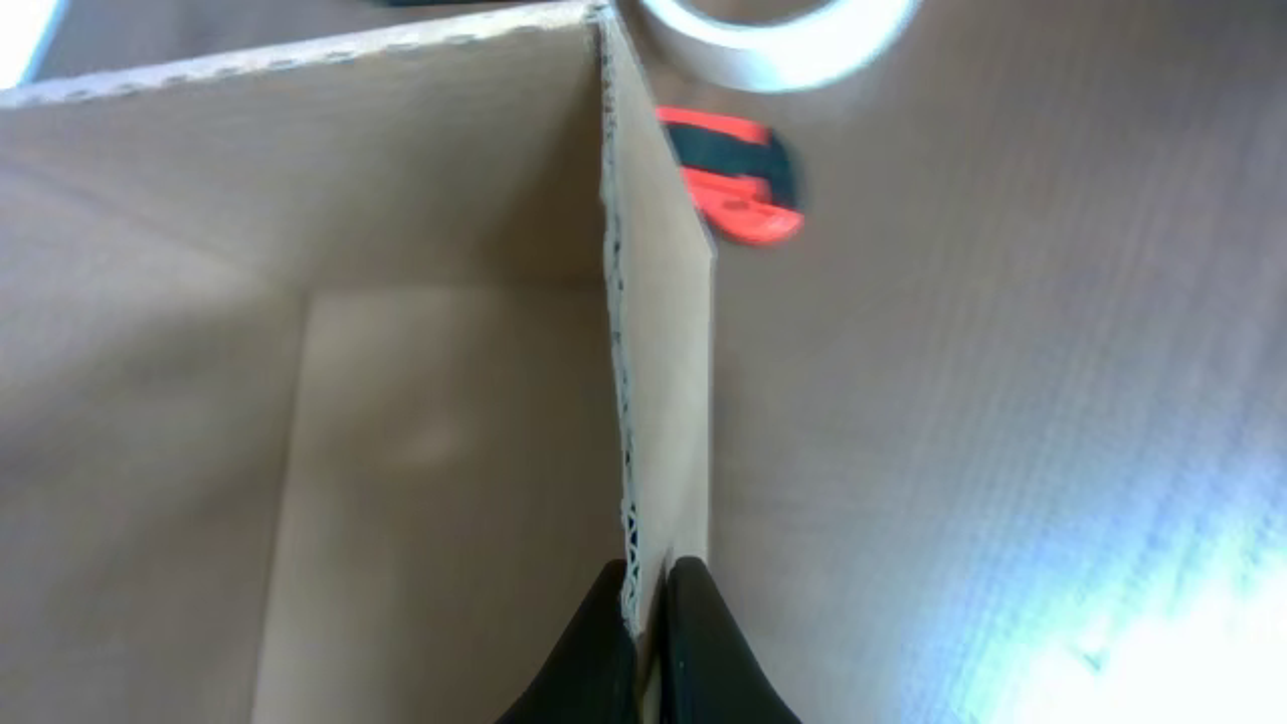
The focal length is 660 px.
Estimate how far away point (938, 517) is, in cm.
18.0
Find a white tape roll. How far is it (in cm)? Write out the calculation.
Location: (789, 57)
Edge pixels: (664, 46), (887, 46)
Span in pixels = 887 - 664 = 223 px
Actual span ≈ 7.2 cm
Depth = focal length · actual span / span in pixels = 660 · 7.2 / 223 = 21.3 cm
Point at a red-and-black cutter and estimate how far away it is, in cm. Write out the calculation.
Location: (734, 159)
Edge pixels: (715, 116), (768, 244)
Span in pixels = √((768 - 715)² + (244 - 116)²) = 139 px
Actual span ≈ 4.4 cm
Depth = focal length · actual span / span in pixels = 660 · 4.4 / 139 = 20.9 cm
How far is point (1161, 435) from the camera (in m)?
0.170
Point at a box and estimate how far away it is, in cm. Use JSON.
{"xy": [354, 248], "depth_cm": 17.3}
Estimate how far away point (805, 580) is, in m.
0.186
